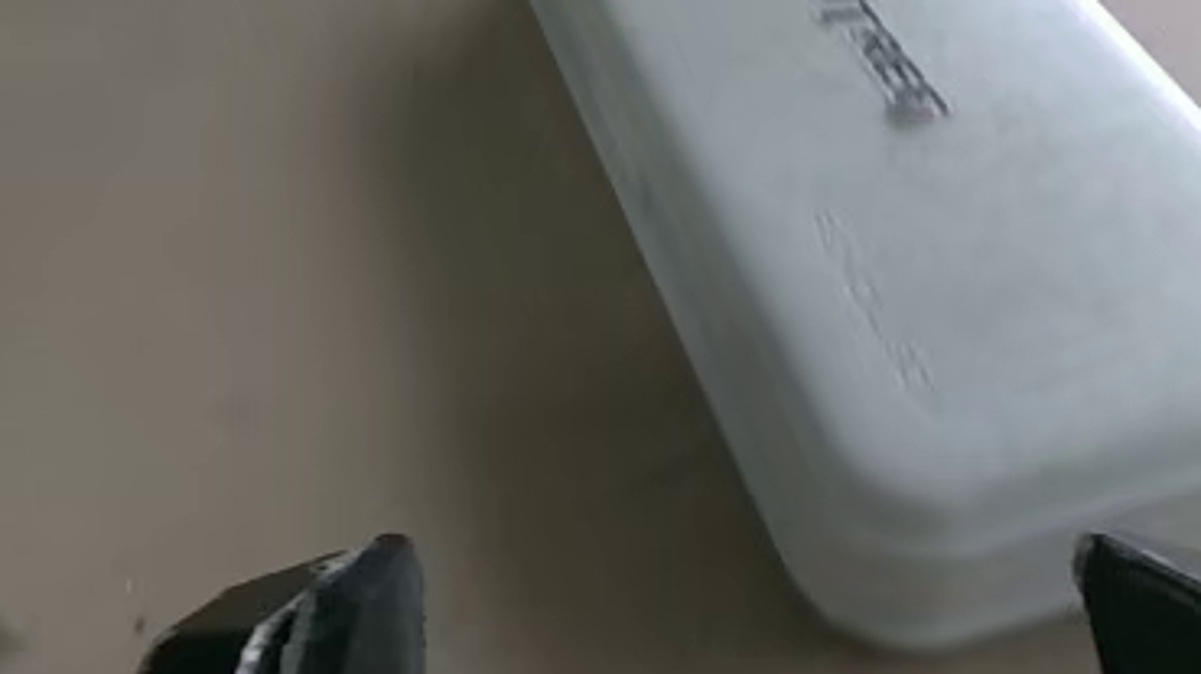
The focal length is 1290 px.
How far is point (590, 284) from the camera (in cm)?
21.4
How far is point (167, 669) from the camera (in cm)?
7.2
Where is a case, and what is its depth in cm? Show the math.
Pixel: (948, 180)
Endpoints: (660, 297), (1163, 73)
Apparent span = √((1163 - 660)² + (297 - 73)²) = 551 px
Real span ≈ 8.4 cm
Distance = focal length · real span / apparent span = 1290 · 8.4 / 551 = 19.7 cm
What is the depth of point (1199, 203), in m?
0.177
